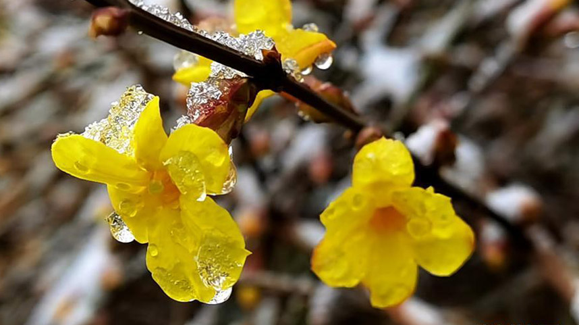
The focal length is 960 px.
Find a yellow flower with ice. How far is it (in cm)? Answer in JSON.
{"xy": [163, 194], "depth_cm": 11.6}
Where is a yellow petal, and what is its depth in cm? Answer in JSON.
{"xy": [214, 242], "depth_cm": 10.5}
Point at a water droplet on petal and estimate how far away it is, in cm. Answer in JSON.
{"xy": [187, 174], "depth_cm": 10.6}
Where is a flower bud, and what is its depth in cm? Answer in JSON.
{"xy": [108, 21], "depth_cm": 10.0}
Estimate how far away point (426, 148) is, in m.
0.14
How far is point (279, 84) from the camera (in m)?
0.11
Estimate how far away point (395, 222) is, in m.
0.13
